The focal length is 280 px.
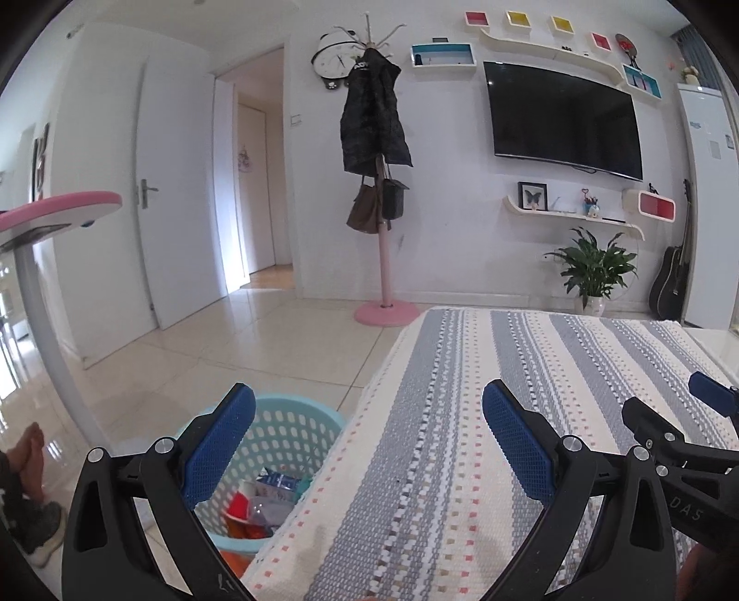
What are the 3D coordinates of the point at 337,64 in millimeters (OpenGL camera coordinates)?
(-205, 1555, -1333)

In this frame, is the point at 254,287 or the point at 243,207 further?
the point at 243,207

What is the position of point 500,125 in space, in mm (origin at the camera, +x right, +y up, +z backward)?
(729, 998, -1228)

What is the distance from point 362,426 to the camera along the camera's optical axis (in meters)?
0.271

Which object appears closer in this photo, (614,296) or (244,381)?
(244,381)

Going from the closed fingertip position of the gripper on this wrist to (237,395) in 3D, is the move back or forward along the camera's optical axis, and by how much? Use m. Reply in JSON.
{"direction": "back", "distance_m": 0.040}

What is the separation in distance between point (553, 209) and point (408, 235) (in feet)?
3.007

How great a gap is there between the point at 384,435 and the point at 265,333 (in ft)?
4.431

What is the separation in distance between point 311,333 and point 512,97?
1749 mm

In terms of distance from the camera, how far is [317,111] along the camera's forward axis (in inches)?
59.83

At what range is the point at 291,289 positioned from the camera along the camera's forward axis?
2.283 metres

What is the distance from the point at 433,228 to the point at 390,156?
1.880ft

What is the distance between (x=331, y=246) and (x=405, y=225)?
500 mm

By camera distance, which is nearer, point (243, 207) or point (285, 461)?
point (285, 461)

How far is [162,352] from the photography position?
1261 mm

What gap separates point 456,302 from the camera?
1696 mm

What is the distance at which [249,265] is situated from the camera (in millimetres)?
2862

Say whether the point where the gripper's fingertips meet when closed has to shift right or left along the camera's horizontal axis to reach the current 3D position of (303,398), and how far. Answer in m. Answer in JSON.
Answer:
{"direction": "left", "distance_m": 0.100}

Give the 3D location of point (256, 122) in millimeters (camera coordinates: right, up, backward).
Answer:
(-1340, 2161, -2655)

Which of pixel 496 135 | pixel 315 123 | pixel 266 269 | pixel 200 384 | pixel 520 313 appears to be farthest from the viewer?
pixel 266 269

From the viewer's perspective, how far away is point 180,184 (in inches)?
62.65

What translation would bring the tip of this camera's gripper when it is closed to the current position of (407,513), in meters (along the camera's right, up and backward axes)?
(0.028, -0.117, -0.036)

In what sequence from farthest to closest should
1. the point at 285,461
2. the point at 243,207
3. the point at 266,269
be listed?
the point at 266,269 > the point at 243,207 > the point at 285,461

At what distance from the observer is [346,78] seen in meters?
1.382

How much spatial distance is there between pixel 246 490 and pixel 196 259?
76.78 inches

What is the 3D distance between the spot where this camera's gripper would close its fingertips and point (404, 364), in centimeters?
24.6

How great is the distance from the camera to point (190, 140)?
61.69 inches
